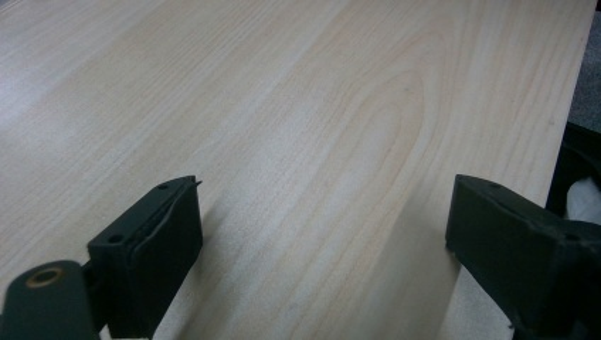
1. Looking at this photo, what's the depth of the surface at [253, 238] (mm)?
106 millimetres
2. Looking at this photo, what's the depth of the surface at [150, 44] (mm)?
147 millimetres
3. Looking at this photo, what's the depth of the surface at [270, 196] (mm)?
113 millimetres
